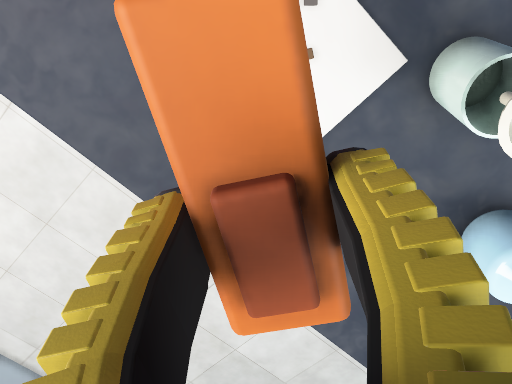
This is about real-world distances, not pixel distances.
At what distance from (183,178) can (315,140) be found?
0.04 metres

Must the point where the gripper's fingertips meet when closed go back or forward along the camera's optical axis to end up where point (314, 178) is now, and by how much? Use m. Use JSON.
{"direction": "back", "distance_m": 0.021}

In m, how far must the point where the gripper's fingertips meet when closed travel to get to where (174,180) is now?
0.33

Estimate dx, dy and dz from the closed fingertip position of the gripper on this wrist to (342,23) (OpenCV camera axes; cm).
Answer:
(7.4, -15.7, 22.8)

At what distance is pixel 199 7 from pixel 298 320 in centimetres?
10.5

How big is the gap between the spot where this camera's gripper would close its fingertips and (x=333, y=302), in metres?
0.04

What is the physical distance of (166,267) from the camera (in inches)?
4.23

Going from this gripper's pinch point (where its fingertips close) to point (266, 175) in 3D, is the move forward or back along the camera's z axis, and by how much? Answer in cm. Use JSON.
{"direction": "back", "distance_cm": 2.1}

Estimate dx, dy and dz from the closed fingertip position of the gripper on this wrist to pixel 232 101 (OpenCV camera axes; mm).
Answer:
(-9, -31, -32)

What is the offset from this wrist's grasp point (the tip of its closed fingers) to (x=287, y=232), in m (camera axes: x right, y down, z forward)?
(0.006, 0.005, -0.019)

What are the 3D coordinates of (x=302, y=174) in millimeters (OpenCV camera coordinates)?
(13, -5, 119)

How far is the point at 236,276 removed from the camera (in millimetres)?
131

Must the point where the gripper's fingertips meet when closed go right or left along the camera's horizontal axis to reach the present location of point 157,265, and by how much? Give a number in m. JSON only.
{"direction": "left", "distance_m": 0.029}

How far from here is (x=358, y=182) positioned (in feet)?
0.37

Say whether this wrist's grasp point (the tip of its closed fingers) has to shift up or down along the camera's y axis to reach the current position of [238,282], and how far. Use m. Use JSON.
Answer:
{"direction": "down", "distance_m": 0.022}

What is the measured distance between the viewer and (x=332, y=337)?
0.56 m

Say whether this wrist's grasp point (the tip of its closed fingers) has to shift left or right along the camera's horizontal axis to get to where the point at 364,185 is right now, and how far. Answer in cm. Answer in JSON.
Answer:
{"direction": "right", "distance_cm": 2.5}

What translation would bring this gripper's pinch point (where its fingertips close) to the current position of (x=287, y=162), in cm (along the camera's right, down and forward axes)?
(0.6, -1.6, -2.3)

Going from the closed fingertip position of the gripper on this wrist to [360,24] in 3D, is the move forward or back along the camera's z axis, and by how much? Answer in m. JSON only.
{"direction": "forward", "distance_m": 0.228}

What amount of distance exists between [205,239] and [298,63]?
2.38 inches
